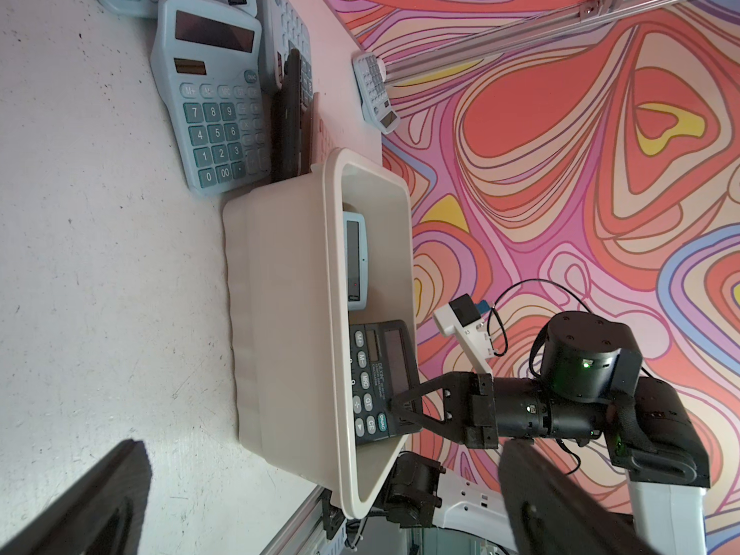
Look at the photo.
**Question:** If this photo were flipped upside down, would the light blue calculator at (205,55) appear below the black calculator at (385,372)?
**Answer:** yes

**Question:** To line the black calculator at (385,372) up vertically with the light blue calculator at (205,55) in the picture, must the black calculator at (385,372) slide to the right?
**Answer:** no

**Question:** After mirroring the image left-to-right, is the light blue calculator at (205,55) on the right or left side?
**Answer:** right

